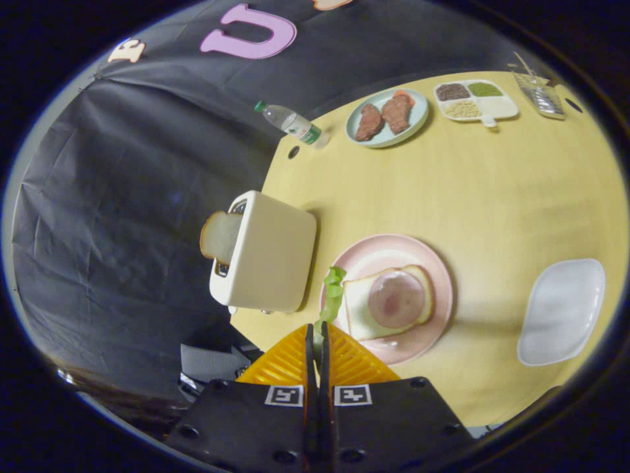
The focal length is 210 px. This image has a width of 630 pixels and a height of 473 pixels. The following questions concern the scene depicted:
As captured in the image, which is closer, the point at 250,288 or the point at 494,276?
the point at 494,276

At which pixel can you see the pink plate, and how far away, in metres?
(437, 275), 0.236 metres

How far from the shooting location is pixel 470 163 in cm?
25.0

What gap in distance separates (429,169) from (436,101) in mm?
229

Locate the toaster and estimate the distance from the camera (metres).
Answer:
(270, 255), 0.356 metres

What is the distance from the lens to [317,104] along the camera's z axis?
26.64 inches

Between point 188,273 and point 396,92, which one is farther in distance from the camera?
point 188,273

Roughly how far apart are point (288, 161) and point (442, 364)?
2.385 feet

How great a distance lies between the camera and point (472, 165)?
247mm

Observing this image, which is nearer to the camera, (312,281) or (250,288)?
(250,288)

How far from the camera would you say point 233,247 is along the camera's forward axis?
34.9cm

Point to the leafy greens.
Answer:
[332,290]

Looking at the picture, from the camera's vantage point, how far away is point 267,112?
0.433 meters

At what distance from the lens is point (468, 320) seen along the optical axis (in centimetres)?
19.2

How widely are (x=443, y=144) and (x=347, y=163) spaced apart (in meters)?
0.223

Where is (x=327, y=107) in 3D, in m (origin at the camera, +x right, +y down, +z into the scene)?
(0.041, -0.563, 0.679)

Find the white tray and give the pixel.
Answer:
(562, 312)

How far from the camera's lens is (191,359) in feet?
2.223

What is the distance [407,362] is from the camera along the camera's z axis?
224 mm

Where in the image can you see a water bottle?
(292,123)

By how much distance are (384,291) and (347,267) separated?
0.275 ft

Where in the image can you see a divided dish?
(476, 100)

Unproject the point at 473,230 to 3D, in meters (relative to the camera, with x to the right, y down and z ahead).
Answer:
(0.206, -0.011, 0.227)
